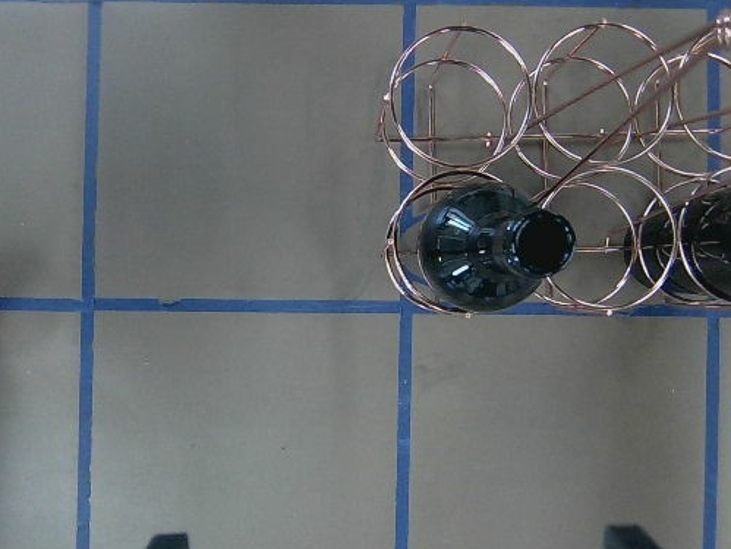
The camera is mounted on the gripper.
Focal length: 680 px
(1) Where along the depth axis is the spot at pixel (208, 482), counting from the camera?
[A] 13.3cm
[B] 51.5cm
[C] 26.2cm
Solution: [B] 51.5cm
(2) Can you tell how far the spot at pixel (302, 49) is from the camera?
[A] 52.7cm
[B] 92.6cm
Solution: [A] 52.7cm
(3) What depth does the camera see the spot at pixel (350, 423) at?
[A] 52.0cm
[B] 25.0cm
[C] 5.8cm
[D] 12.0cm
Solution: [A] 52.0cm
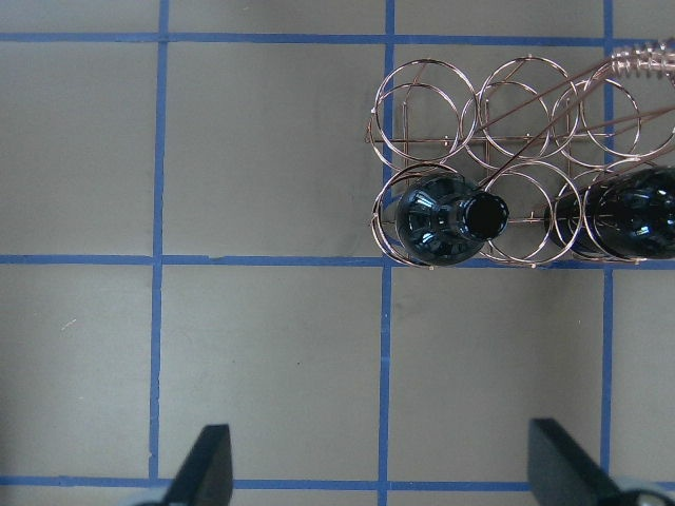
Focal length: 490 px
(4) Where along the depth axis is the spot at pixel (342, 208), counting from the camera?
[A] 27.6cm
[B] 52.2cm
Solution: [B] 52.2cm
(5) Can you tell how far the spot at pixel (258, 327) is from the camera?
[A] 144.3cm
[B] 73.2cm
[C] 102.8cm
[D] 52.1cm
Solution: [D] 52.1cm
(6) What depth does the camera see the spot at pixel (409, 234) at?
[A] 18.9cm
[B] 35.9cm
[C] 9.9cm
[D] 68.3cm
Solution: [B] 35.9cm
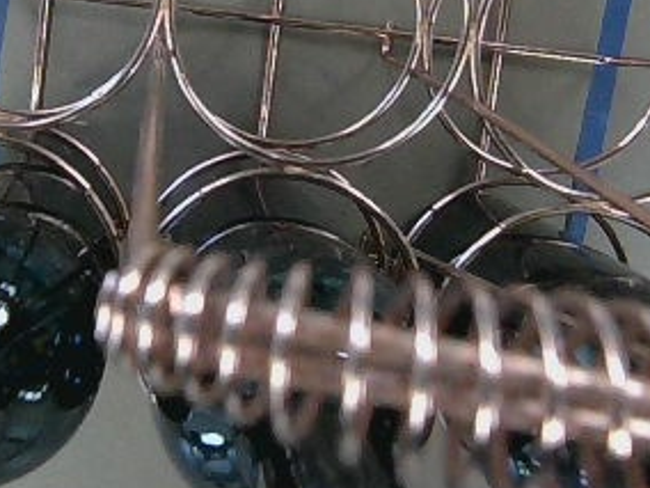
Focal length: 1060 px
(7) Where along the depth axis is the spot at pixel (184, 223), counting from the camera?
[A] 39.9cm
[B] 20.7cm
[C] 76.8cm
[D] 147.8cm
Solution: [A] 39.9cm
(8) Can you tell how far the spot at pixel (117, 248) is from the camera?
[A] 29.5cm
[B] 20.3cm
Solution: [A] 29.5cm
(9) What depth does the camera see the spot at pixel (445, 468) at?
[A] 98.0cm
[B] 44.8cm
Solution: [B] 44.8cm
